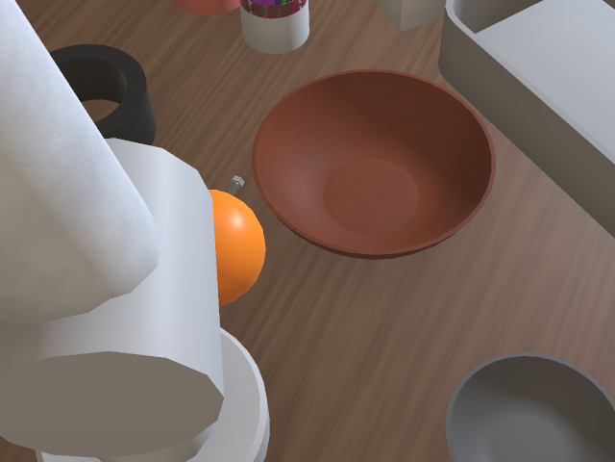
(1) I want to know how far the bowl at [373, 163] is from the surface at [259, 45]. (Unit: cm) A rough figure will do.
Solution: 16 cm
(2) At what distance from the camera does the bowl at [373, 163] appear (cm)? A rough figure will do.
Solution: 70 cm
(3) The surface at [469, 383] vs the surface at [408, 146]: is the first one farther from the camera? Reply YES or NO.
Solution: NO
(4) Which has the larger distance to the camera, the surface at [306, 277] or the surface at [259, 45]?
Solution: the surface at [259, 45]
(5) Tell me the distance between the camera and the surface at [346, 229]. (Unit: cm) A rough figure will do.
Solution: 66 cm
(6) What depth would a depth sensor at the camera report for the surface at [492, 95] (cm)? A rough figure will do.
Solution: 71 cm
